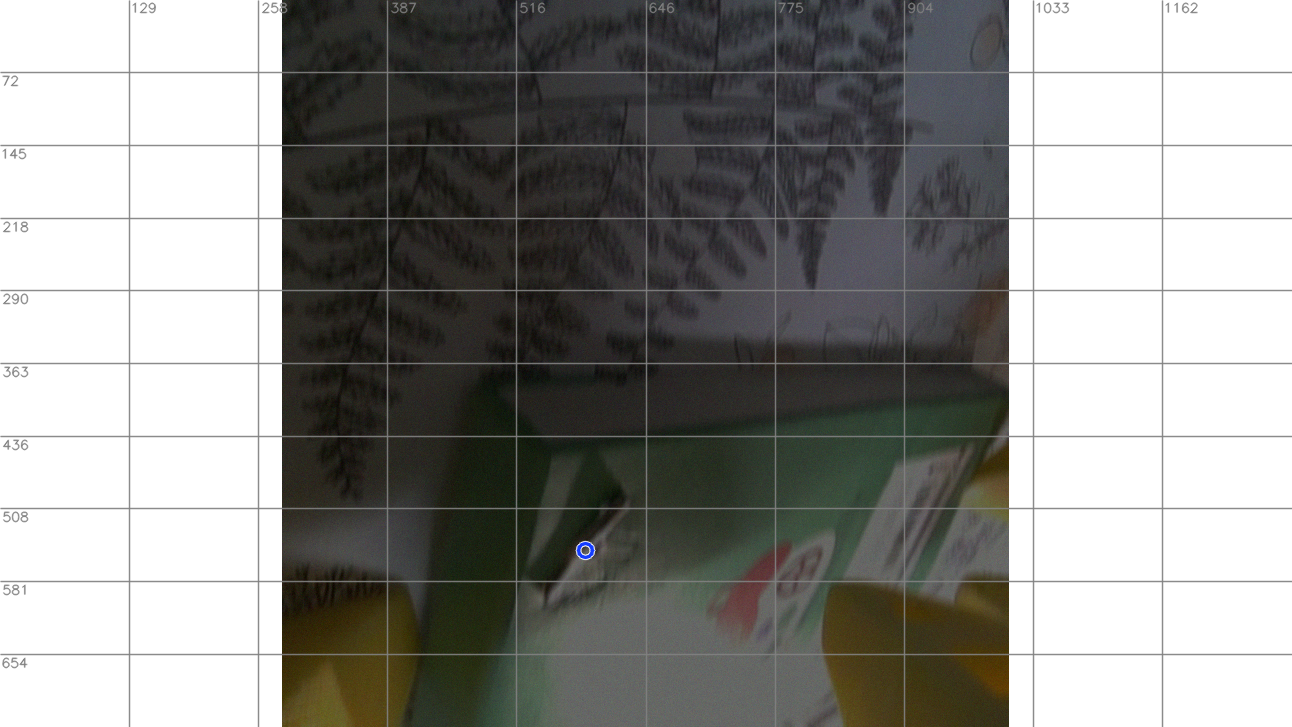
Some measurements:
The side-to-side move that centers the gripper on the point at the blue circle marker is 0.4 centimetres to the left.
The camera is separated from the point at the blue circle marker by 7.7 centimetres.
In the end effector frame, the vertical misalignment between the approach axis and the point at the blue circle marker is 1.9 centimetres up.
